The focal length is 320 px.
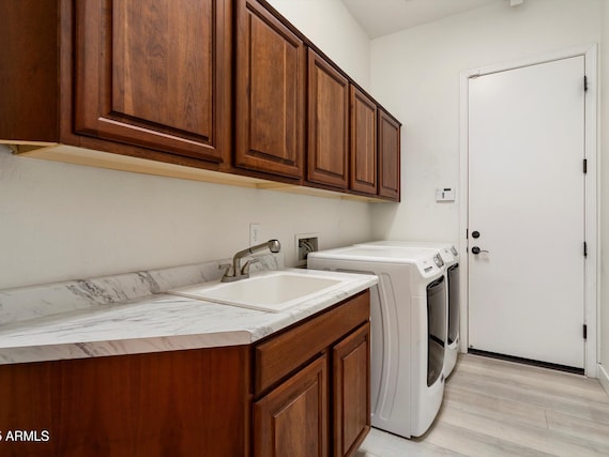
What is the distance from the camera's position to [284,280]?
1610mm

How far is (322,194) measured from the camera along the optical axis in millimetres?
2116

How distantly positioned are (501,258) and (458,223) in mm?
431

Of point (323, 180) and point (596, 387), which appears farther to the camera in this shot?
point (596, 387)

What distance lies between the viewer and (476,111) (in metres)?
2.63

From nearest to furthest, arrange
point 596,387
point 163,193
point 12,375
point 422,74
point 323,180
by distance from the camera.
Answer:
point 12,375
point 163,193
point 323,180
point 596,387
point 422,74

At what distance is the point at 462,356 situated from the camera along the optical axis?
2.61 metres

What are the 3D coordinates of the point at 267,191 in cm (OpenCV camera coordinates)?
(-21, -21, 182)

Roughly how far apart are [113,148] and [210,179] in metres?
0.58

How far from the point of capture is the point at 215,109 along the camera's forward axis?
1.08 meters

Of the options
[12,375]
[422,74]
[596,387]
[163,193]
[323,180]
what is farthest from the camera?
[422,74]

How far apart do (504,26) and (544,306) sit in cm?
227

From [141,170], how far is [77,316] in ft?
1.73

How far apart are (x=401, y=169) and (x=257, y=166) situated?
2.09 m

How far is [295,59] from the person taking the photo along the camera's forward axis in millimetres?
1462

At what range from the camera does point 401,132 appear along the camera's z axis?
2.99 m

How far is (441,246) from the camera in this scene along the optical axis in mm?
2342

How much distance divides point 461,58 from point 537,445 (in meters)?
2.82

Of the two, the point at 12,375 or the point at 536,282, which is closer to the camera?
the point at 12,375

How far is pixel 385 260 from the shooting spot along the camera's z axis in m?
1.68

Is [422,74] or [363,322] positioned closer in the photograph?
[363,322]

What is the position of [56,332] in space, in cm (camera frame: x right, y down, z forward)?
(-59, 25, 77)

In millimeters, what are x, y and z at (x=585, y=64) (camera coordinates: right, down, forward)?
(2061, -1197, 2250)
